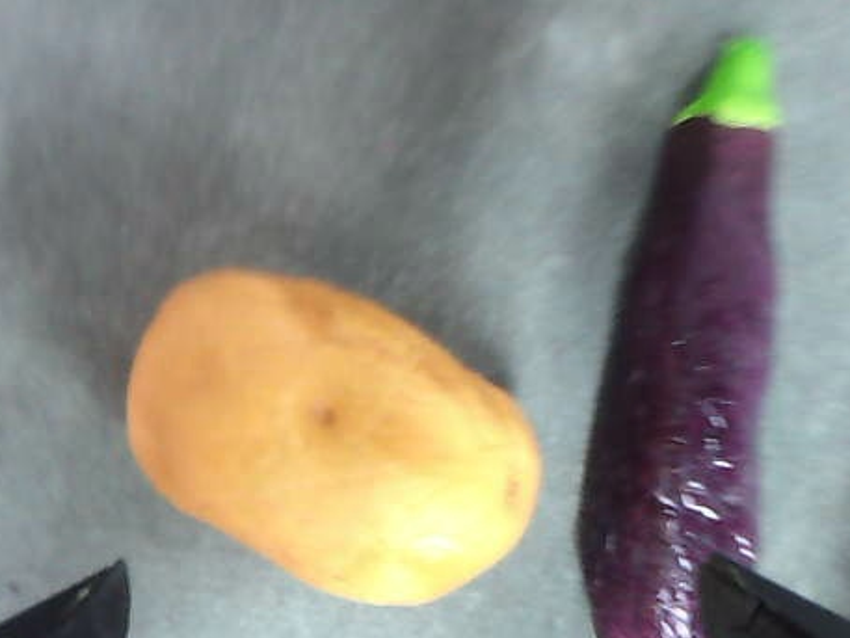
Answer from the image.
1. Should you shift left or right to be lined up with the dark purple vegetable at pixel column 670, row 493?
right
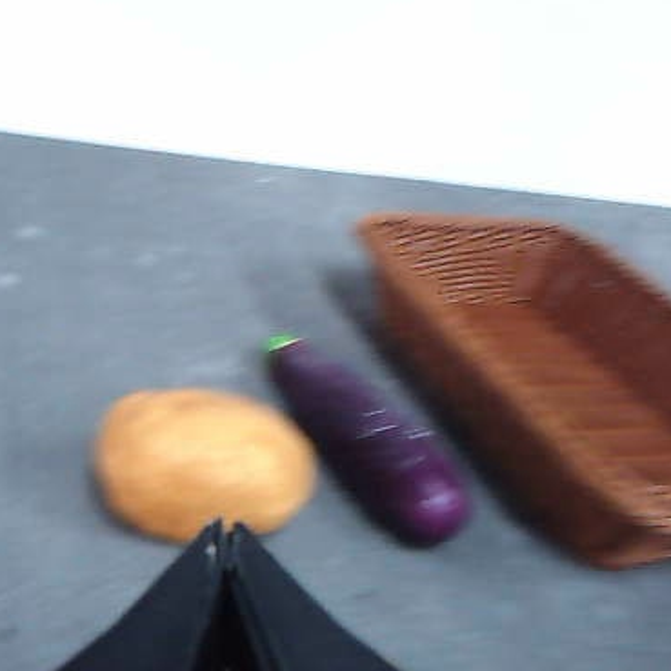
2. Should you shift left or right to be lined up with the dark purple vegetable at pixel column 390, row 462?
right
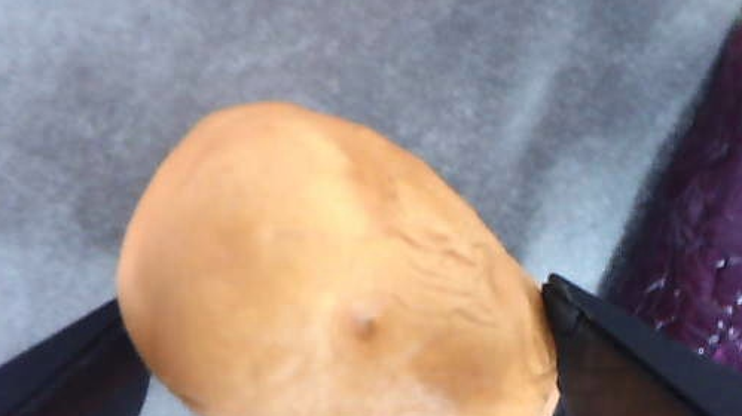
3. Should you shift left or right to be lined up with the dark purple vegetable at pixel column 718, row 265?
right
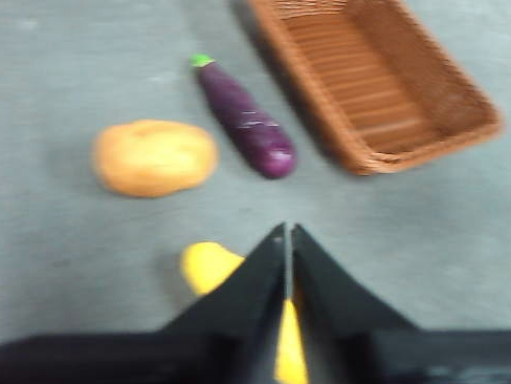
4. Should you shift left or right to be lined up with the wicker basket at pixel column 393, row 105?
right
